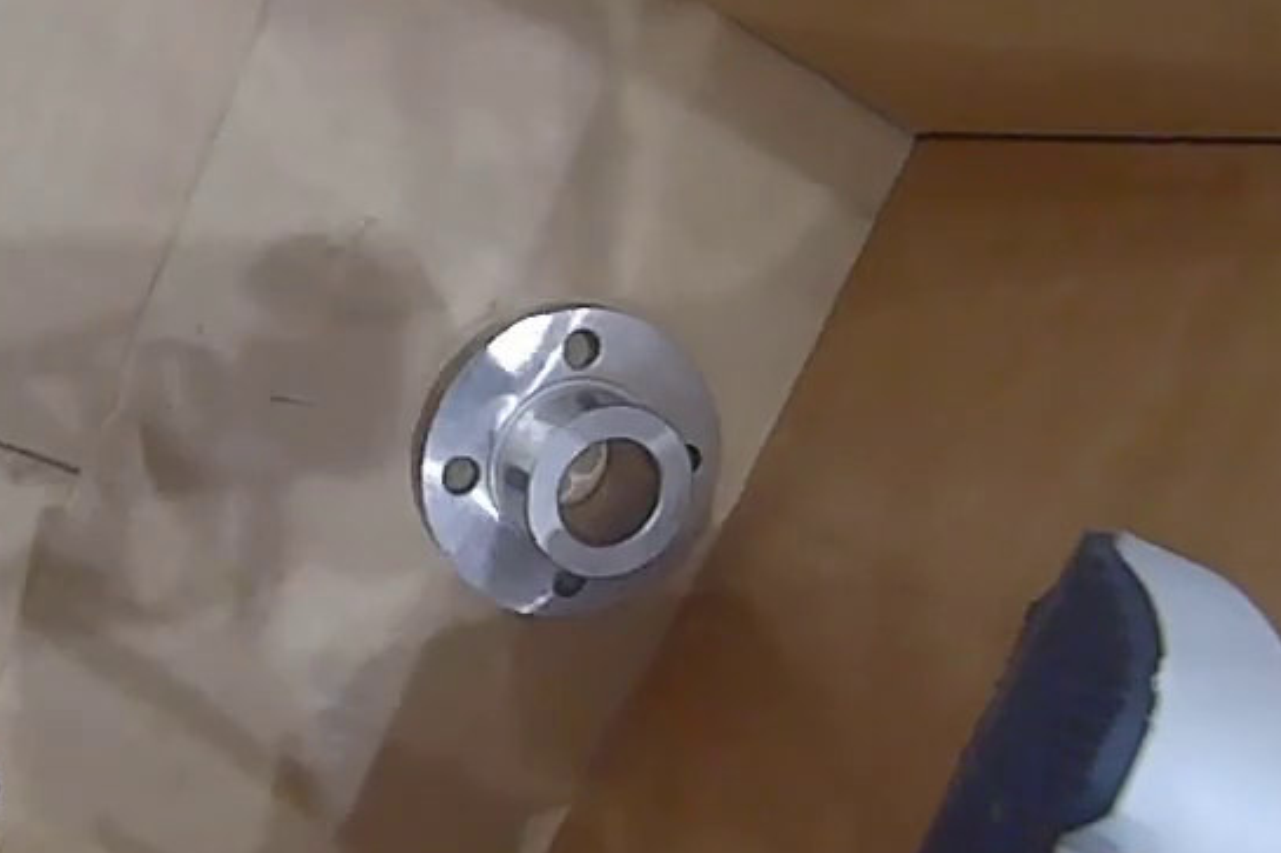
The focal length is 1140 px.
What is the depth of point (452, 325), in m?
0.19
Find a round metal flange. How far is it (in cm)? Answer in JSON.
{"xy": [569, 438], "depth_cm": 19.1}
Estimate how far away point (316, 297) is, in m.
0.19
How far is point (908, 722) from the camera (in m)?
0.17
